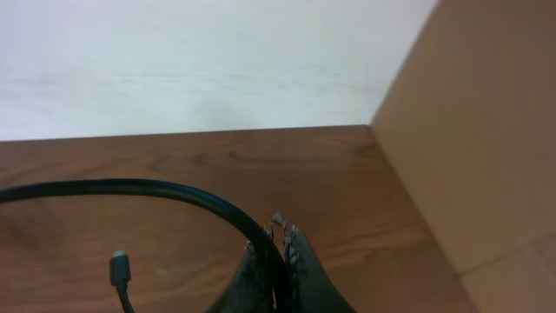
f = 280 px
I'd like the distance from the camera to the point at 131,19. 44.1 cm
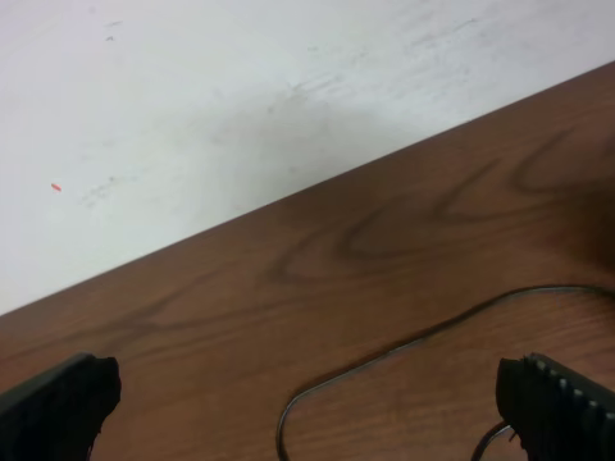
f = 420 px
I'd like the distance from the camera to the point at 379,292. 44.7 cm
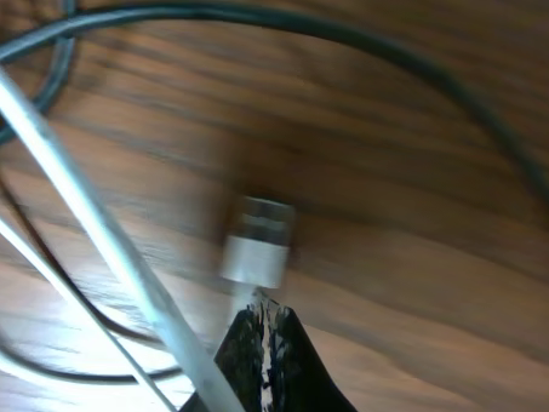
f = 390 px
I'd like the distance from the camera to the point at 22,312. 11.7 cm
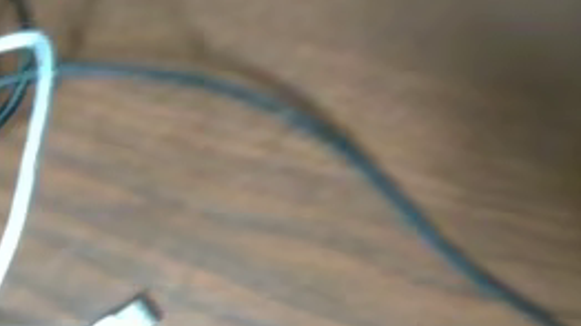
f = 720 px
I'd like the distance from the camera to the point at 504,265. 27.4 cm
